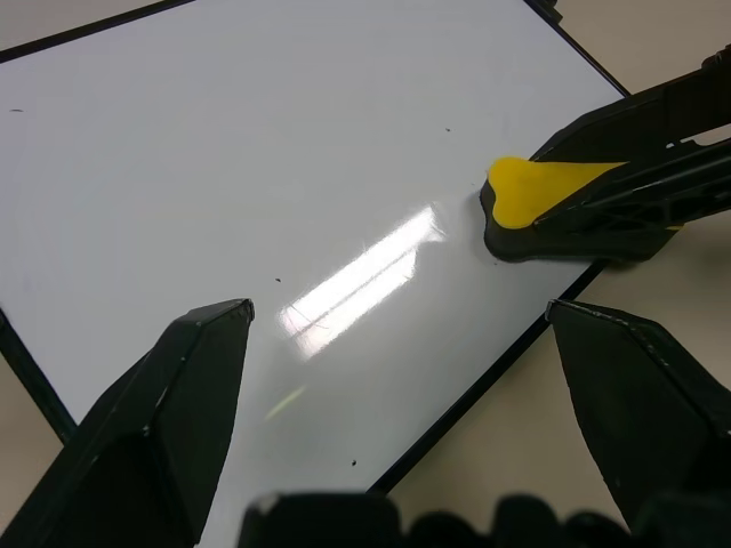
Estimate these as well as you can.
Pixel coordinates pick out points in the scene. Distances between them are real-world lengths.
Q: Distance from the point at (x=329, y=319) to the point at (x=336, y=324)? Reply in plain English.
A: My estimate is 0.3 centimetres.
Q: Guess how far the point at (x=519, y=273) is from the lens. Reply in plain English.
A: Looks like 18.0 centimetres.
Q: depth from camera for the point at (x=649, y=359)
Reply in plain English.
A: About 7.0 centimetres from the camera.
Q: which is deeper the point at (x=352, y=364) or the point at (x=665, y=412)
Reply in plain English.
A: The point at (x=352, y=364).
Q: Quick check: how far is the point at (x=519, y=273) from the point at (x=352, y=364)? Reply in plain English.
A: ~7.9 centimetres
Q: Could you estimate how far the point at (x=314, y=97) is from the camera? Reply in plain English.
A: 19.2 centimetres from the camera.
Q: At what distance from the camera does the point at (x=329, y=319) appear? Reply in plain English.
A: About 15.4 centimetres from the camera.
